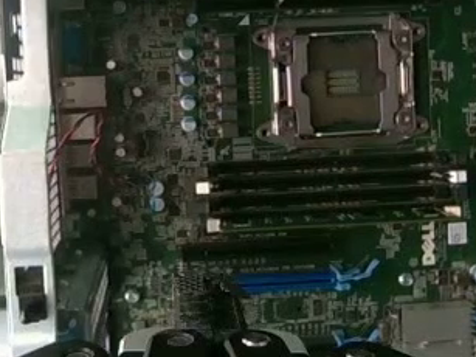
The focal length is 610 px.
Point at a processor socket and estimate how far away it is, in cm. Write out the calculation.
Position in the image: (343, 72)
Edge pixels: (272, 83), (413, 79)
Span in the image = √((413 - 272)² + (83 - 79)²) = 141 px
True span ≈ 8.4 cm
Distance = focal length × true span / span in the image = 610 × 8.4 / 141 = 36.3 cm
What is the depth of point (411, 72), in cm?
35.8
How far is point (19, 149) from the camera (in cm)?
20.8
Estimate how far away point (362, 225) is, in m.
0.363
